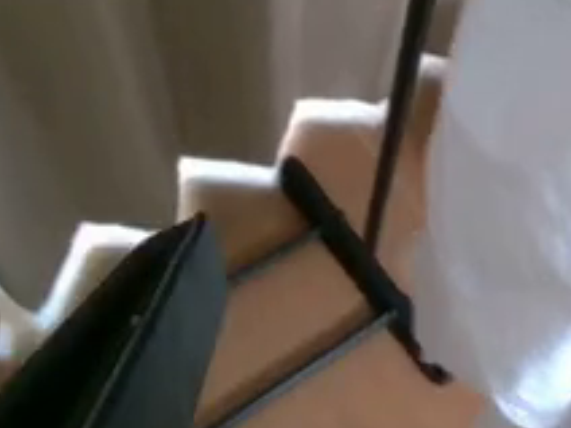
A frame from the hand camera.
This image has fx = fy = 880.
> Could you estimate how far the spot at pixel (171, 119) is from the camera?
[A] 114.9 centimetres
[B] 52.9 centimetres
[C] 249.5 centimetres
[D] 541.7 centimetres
[A]
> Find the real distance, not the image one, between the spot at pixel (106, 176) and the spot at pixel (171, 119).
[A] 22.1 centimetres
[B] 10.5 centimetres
[B]
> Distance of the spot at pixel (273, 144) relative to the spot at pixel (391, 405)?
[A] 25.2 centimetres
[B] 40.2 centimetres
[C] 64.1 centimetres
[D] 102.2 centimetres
[B]
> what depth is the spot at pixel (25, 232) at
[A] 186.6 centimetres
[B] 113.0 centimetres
[B]
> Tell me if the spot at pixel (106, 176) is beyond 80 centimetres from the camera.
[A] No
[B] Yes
[B]
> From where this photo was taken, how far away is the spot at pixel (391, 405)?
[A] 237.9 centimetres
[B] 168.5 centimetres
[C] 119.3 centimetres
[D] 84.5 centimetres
[C]
